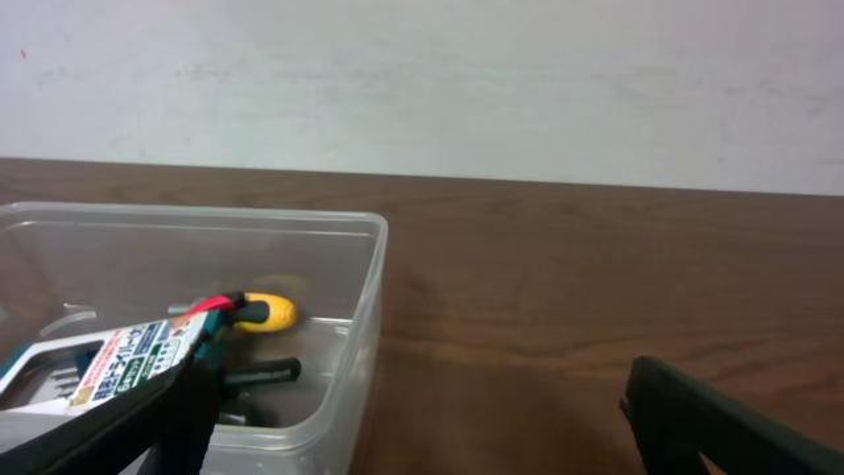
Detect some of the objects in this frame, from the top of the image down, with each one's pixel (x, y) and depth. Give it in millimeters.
- clear plastic bin: [66, 269], 356 mm
- black tool handle: [285, 370], 276 mm

